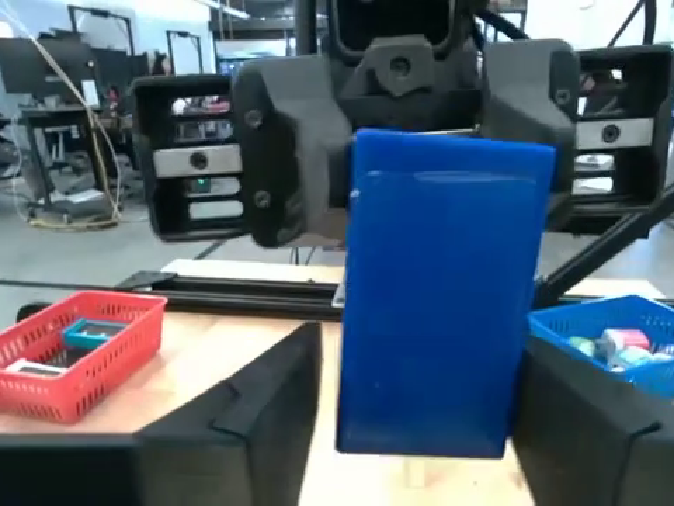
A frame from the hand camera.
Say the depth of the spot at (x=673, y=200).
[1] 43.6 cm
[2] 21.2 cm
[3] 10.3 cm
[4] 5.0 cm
1

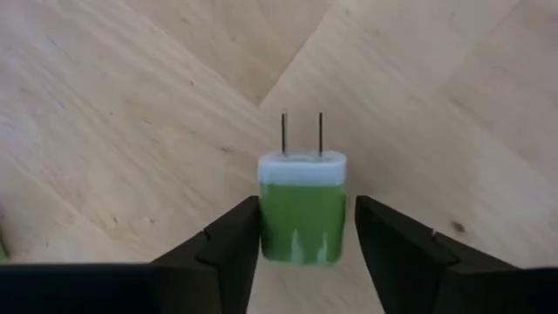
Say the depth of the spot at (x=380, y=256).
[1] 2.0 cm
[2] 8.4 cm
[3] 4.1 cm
2

